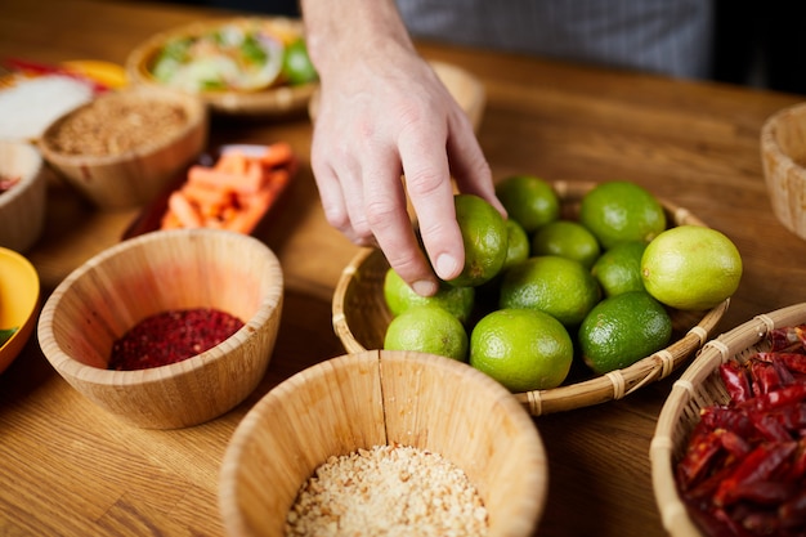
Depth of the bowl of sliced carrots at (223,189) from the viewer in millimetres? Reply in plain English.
The depth is 720 mm.
